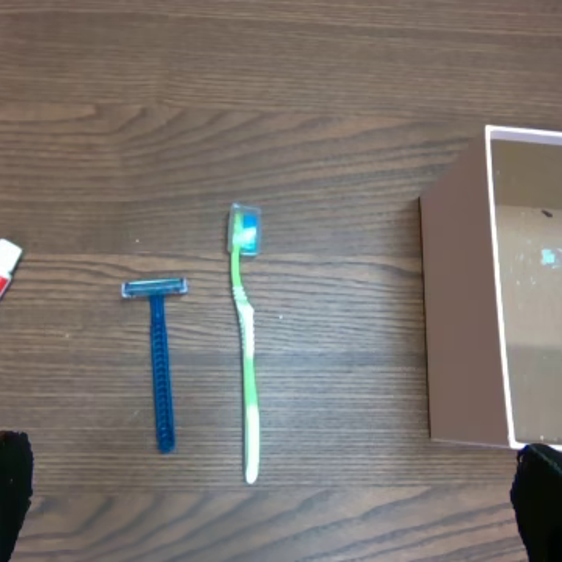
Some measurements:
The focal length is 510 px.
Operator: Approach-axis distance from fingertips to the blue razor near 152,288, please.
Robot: about 9.2 inches
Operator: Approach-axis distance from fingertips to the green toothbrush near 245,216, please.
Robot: about 11.1 inches
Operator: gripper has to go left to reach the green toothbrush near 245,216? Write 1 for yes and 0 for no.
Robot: 1
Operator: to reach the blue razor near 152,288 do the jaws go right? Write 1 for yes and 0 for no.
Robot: 0
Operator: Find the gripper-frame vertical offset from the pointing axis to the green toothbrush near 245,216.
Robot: 1.8 inches down
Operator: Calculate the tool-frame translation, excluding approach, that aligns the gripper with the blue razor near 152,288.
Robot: 3.1 inches left, 3.2 inches down
